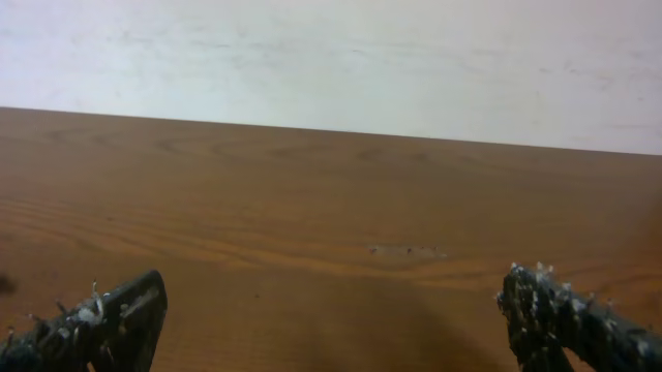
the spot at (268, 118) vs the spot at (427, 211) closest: the spot at (427, 211)
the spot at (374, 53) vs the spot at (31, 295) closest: the spot at (31, 295)
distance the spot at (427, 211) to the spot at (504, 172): 17.7 centimetres
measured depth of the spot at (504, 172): 50.6 centimetres
